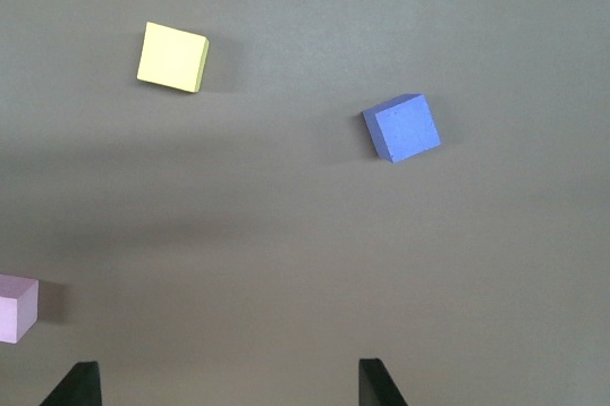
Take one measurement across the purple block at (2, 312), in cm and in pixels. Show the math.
Actual size ≈ 8.4 cm
Endpoints: (1, 340), (4, 274)
Apparent size = √((4 - 1)² + (340 - 274)²) = 66 px
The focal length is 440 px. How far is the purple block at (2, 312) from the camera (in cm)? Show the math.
Depth = focal length · actual size / apparent size = 440 · 8.4 / 66 = 56.0 cm
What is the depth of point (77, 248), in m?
0.580
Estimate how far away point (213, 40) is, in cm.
51.9
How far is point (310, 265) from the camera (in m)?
0.594
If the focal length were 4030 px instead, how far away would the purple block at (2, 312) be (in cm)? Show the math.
Depth = focal length · actual size / apparent size = 4030 · 8.4 / 66 = 512.9 cm
